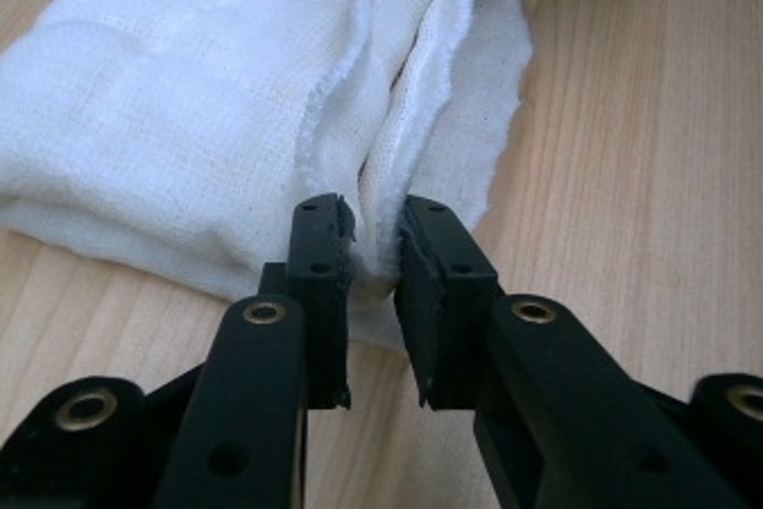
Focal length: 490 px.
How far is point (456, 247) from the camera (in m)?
0.084
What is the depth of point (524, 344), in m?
0.066
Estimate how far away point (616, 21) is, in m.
0.169
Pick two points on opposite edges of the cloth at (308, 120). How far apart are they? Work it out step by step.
Real size ≈ 12.5 cm
Edge pixels: (25, 36), (490, 174)
Apparent size = √((490 - 25)² + (174 - 36)²) = 485 px
